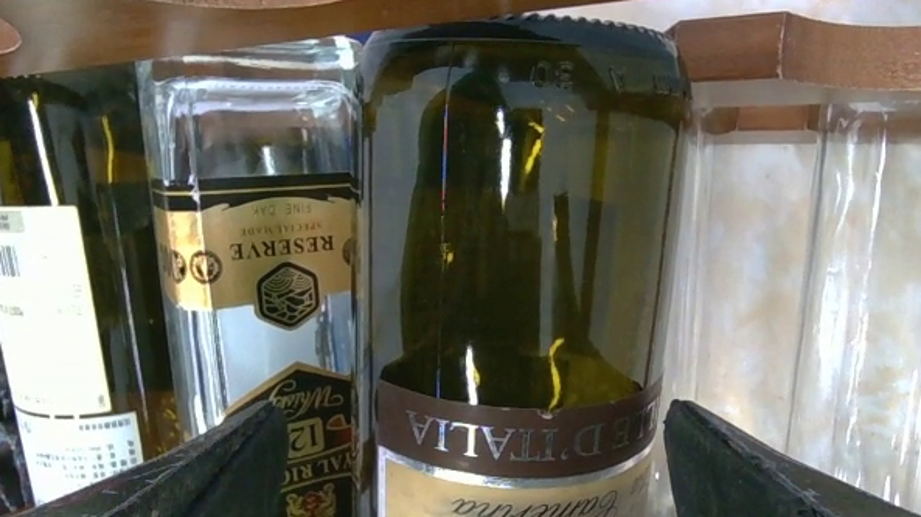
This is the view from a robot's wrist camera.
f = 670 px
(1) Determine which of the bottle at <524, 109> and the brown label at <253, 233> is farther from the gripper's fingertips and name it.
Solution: brown label
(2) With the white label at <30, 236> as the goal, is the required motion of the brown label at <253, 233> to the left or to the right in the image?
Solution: left
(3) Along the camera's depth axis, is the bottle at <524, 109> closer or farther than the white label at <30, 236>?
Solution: closer
